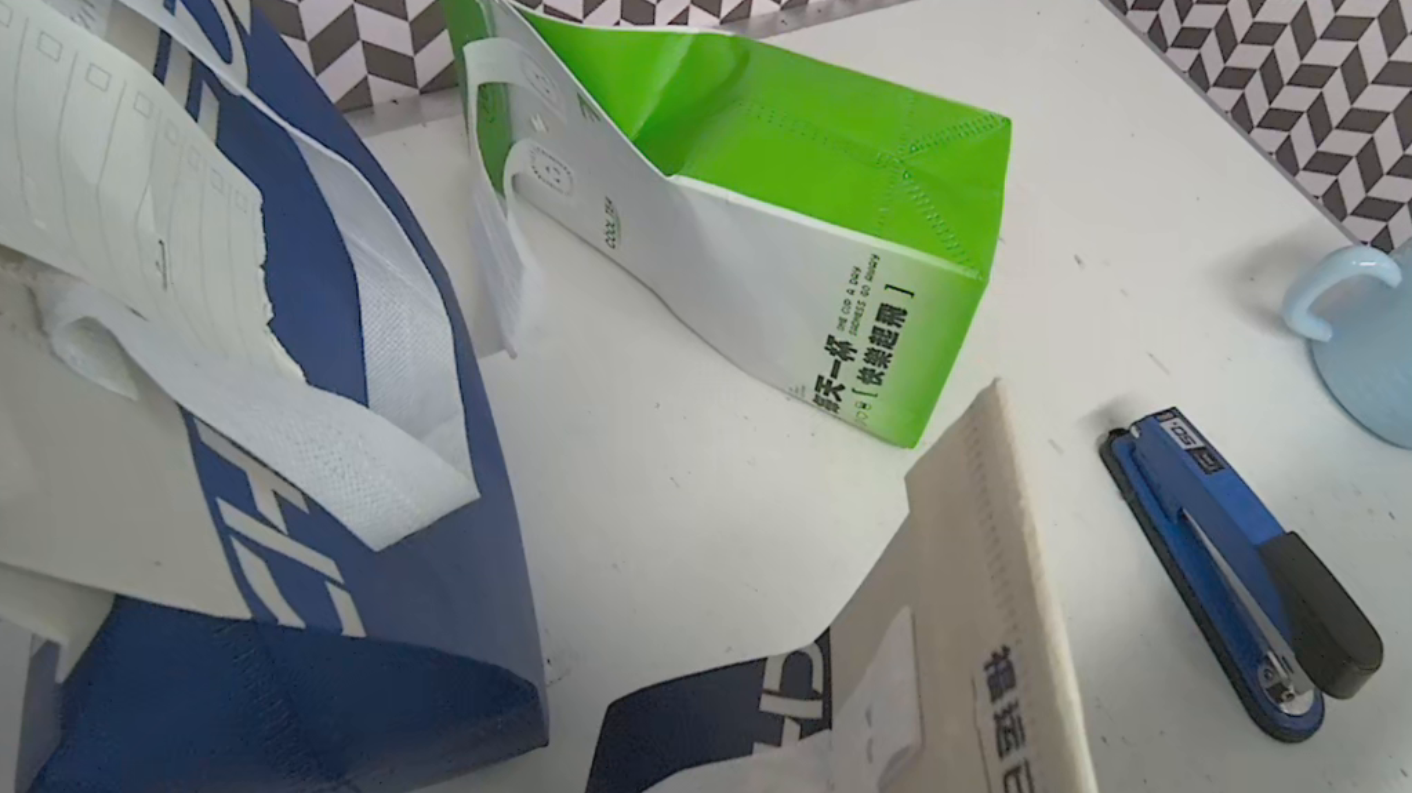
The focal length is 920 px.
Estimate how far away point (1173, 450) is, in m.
0.453
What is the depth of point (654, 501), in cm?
41.7
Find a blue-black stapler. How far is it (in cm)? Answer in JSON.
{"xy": [1296, 646], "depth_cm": 40.5}
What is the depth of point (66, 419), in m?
0.155
